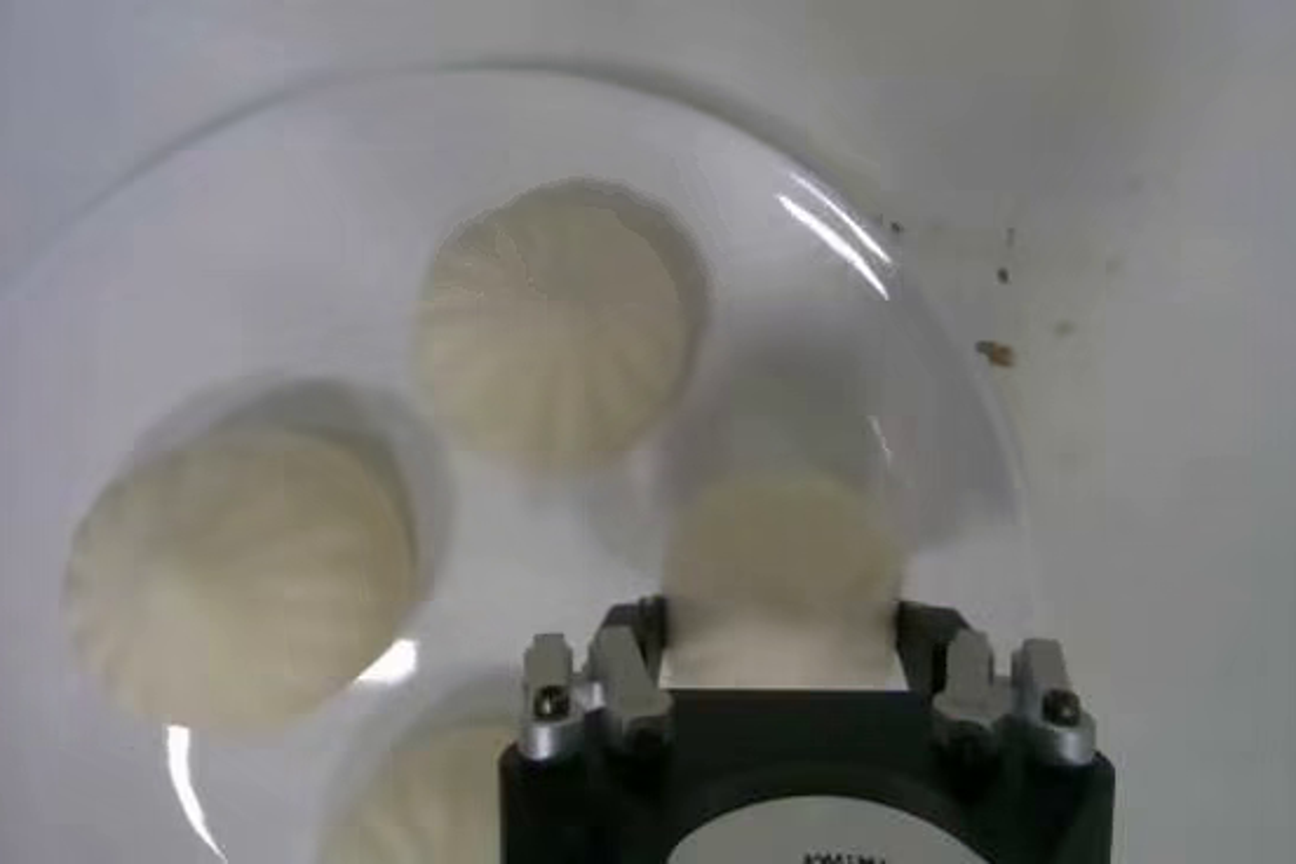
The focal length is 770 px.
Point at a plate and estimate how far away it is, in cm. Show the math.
Pixel: (210, 311)
Endpoints: (324, 90), (512, 693)
Size in pixels = √((512 − 324)² + (693 − 90)²) = 632 px
Physical size ≈ 18.3 cm
Depth = focal length × physical size ÷ size in pixels = 770 × 18.3 ÷ 632 = 22.3 cm
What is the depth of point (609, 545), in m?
0.24
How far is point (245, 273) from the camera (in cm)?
21.6
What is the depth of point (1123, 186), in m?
0.30
